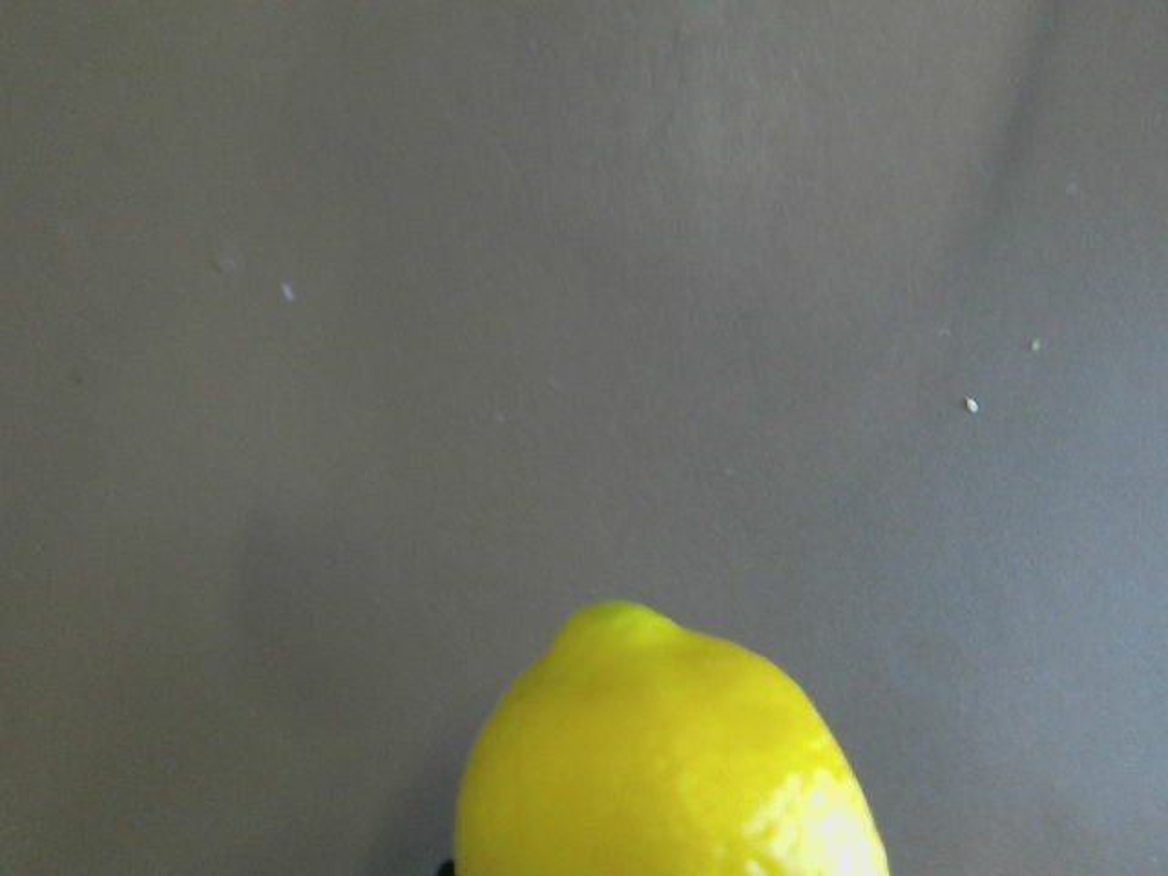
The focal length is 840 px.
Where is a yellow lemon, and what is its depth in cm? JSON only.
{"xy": [654, 749], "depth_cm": 11.3}
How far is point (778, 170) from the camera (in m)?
0.207
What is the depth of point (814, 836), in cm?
11.0
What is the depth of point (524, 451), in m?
0.195
